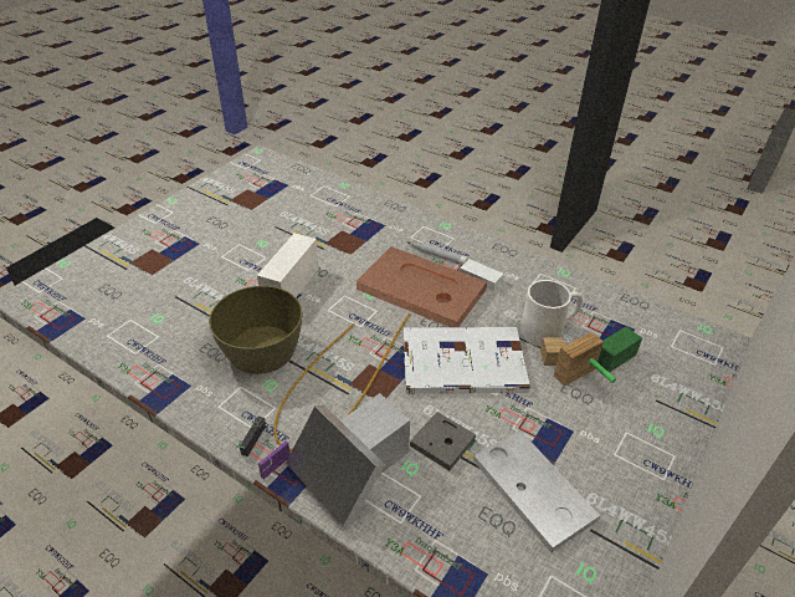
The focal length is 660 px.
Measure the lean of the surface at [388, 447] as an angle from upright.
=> 0°
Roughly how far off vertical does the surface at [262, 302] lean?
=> 13°
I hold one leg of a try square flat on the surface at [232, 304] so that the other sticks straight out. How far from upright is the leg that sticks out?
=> 80°
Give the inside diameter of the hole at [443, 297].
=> 1 inch
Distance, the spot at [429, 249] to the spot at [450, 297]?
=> 6 inches
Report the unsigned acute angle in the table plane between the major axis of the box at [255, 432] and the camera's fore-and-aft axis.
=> 18°
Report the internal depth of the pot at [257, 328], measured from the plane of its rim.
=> 3 inches
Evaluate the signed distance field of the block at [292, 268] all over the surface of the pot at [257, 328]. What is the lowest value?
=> 1 inch
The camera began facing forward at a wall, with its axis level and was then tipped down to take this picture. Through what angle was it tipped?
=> 42°
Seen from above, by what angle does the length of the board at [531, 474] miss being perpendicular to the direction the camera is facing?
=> 57°
